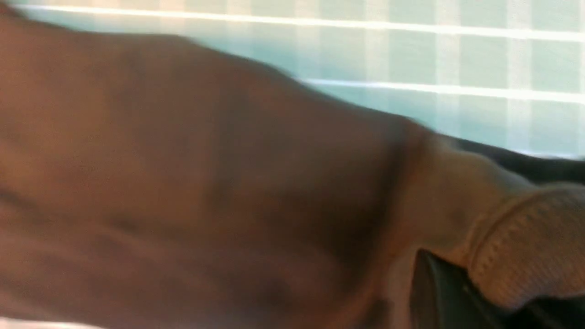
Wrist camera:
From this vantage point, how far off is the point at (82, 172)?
around 0.307 m
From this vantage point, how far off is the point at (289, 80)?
around 0.296 m
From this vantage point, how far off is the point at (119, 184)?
around 0.307 m
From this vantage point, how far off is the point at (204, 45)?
around 0.300 m
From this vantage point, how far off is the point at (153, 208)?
around 0.307 m
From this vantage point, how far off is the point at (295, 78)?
around 0.296 m
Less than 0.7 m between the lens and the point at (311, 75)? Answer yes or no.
yes
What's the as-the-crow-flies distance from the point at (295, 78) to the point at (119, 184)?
around 0.151 m
